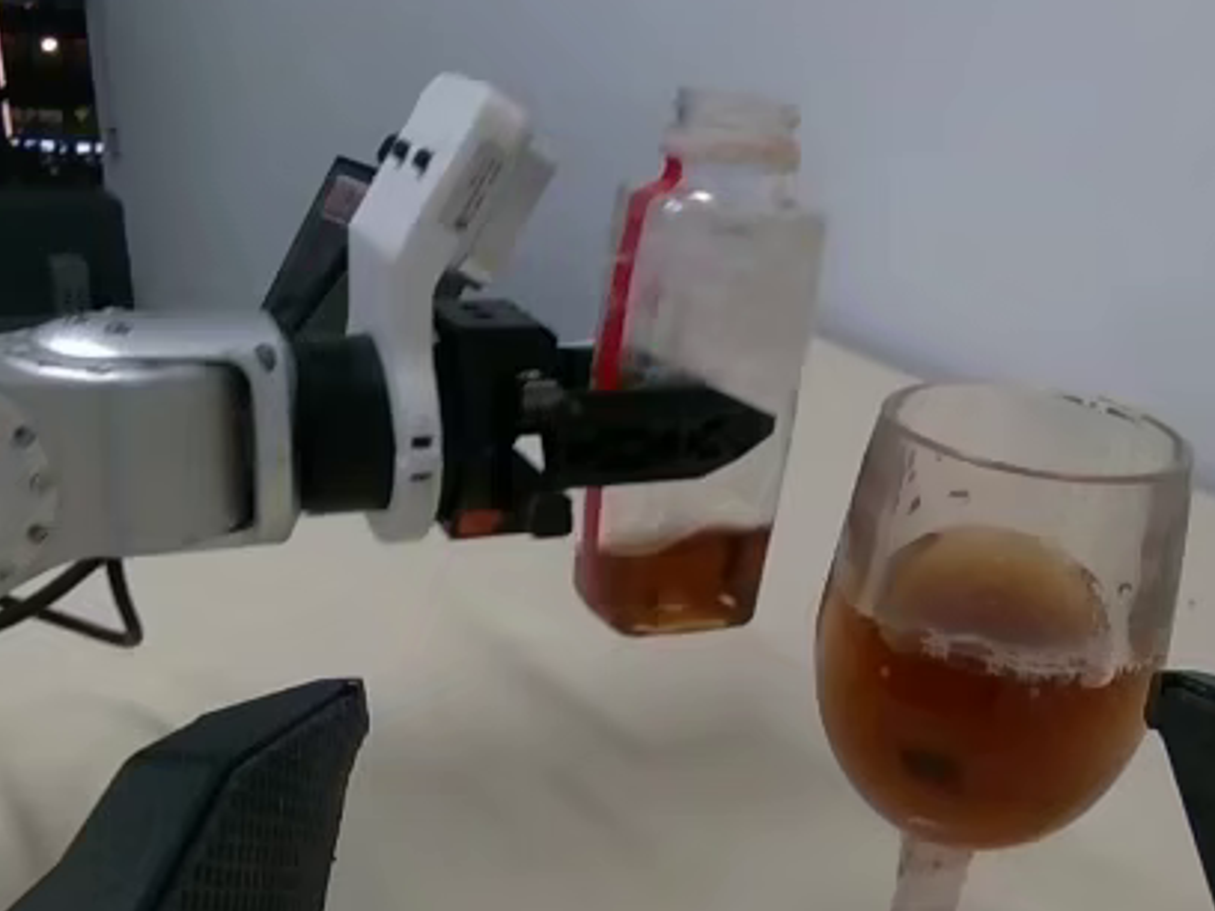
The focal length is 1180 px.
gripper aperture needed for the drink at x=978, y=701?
Measured across, the drink at x=978, y=701 comes to 5.8cm.
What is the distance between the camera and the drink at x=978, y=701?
Seen from the camera, the drink at x=978, y=701 lies at a depth of 21.8cm.
